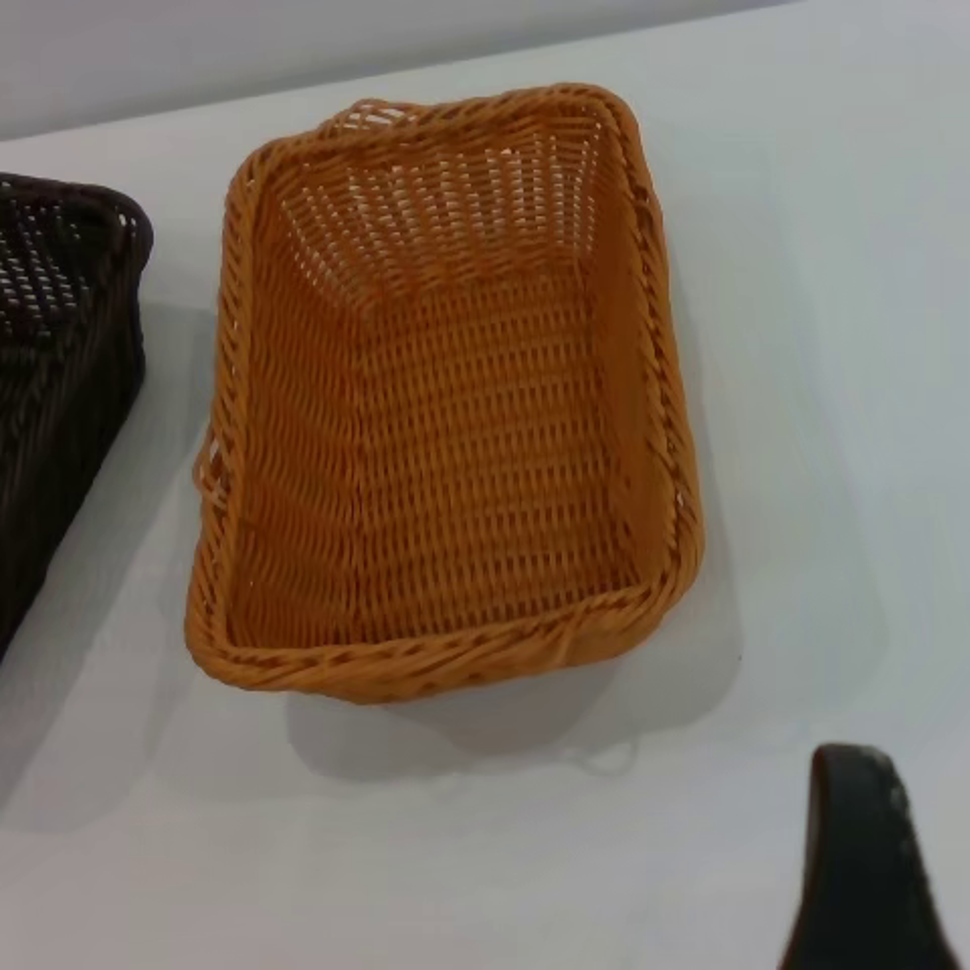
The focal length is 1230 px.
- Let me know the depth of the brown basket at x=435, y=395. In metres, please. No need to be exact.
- roughly 0.59 metres
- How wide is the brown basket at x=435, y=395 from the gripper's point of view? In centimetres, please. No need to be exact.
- roughly 19 centimetres
